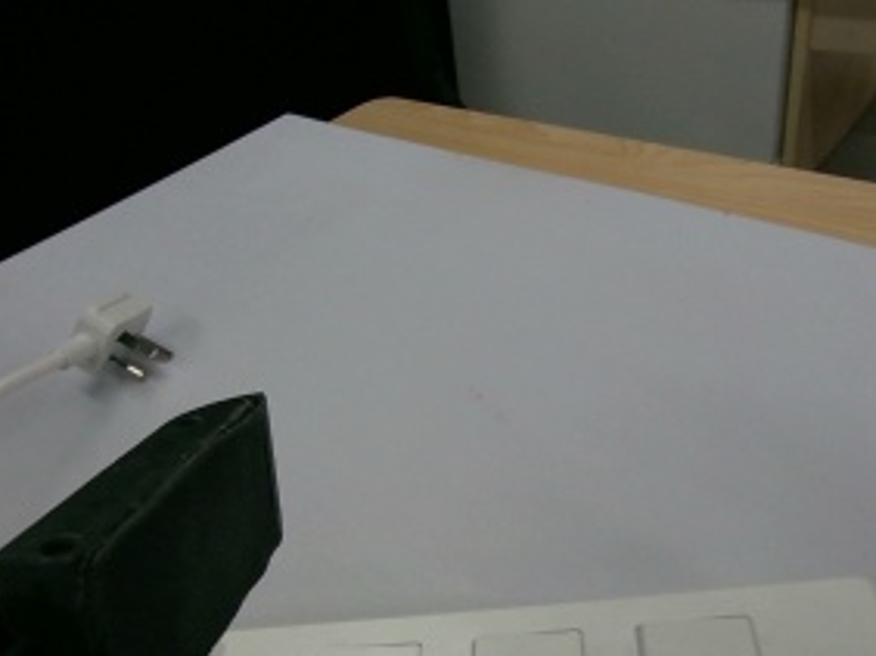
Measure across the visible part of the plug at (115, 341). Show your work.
Physical size ≈ 3.6 cm
Opposite edges: (100, 305), (130, 374)
Size in the image = √((130 - 100)² + (374 - 305)²) = 75 px
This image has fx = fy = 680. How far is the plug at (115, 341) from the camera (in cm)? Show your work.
Depth = focal length × physical size / size in the image = 680 × 3.6 / 75 = 32.6 cm
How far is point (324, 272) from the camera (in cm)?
38.1
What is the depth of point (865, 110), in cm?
165.6
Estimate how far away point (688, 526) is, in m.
0.224
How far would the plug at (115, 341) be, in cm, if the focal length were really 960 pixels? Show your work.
Depth = focal length × physical size / size in the image = 960 × 3.6 / 75 = 46.1 cm
